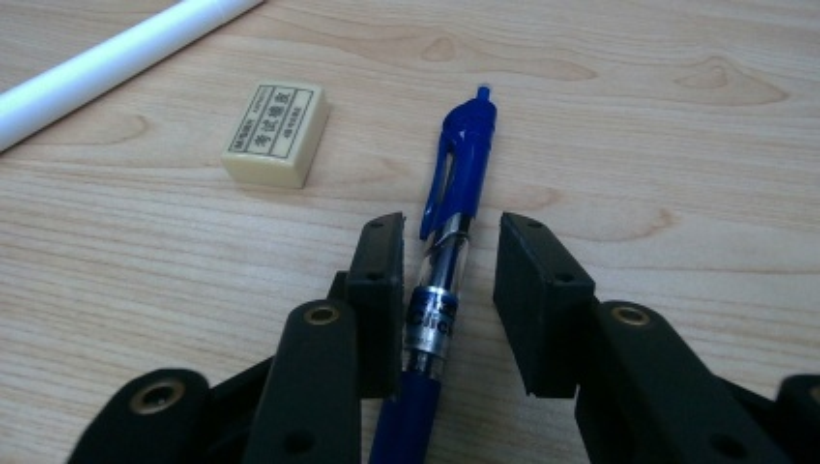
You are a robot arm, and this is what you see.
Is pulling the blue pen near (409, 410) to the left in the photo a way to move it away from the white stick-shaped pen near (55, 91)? No
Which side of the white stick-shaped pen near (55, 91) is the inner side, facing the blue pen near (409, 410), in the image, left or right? Right
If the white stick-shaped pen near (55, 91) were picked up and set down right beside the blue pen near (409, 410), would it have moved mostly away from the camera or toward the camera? Toward the camera
